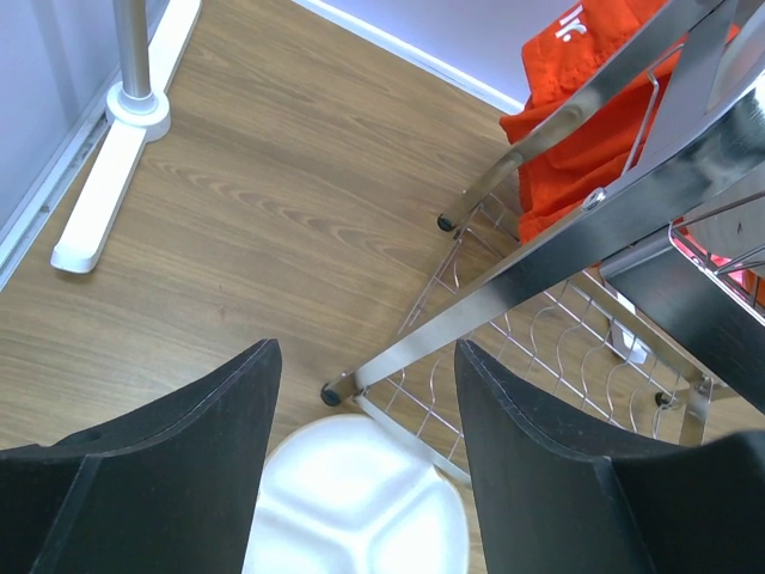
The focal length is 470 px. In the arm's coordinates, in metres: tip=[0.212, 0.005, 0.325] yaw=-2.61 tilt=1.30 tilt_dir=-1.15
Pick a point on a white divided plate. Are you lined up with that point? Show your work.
White divided plate: at (352, 502)
Spot straight below the gripper: (248, 442)
Offset right in the image ≈ 0.092 m
Offset up in the image ≈ -0.049 m
Image right, in the arm's axes = (cos(yaw), sin(yaw)) = (cos(-2.61), sin(-2.61)) = (-0.862, -0.507)
Image up, in the arm's axes = (-sin(yaw), cos(yaw)) = (0.507, -0.862)
Move = offset right * image right + offset up * image up = 0.092 * (-0.862, -0.507) + (-0.049) * (0.507, -0.862) = (-0.104, -0.004) m
Target = tip + move = (0.212, 0.005) + (-0.104, -0.004) = (0.108, 0.001) m
Distance to move = sqrt((-0.104)^2 + (-0.004)^2) = 0.104 m
Lined up (within 0.02 m)? 0.104 >= 0.02, so no
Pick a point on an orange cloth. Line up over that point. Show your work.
Orange cloth: at (588, 160)
Spot straight below the gripper: (248, 442)
Offset right in the image ≈ 0.273 m
Offset up in the image ≈ 0.257 m
Image right, in the arm's axes = (cos(yaw), sin(yaw)) = (cos(-2.61), sin(-2.61)) = (-0.862, -0.507)
Image up, in the arm's axes = (-sin(yaw), cos(yaw)) = (0.507, -0.862)
Move = offset right * image right + offset up * image up = 0.273 * (-0.862, -0.507) + 0.257 * (0.507, -0.862) = (-0.105, -0.360) m
Target = tip + move = (0.212, 0.005) + (-0.105, -0.360) = (0.107, -0.355) m
Distance to move = sqrt((-0.105)^2 + (-0.360)^2) = 0.375 m
Lined up already (within 0.02 m)? 0.375 >= 0.02, so no
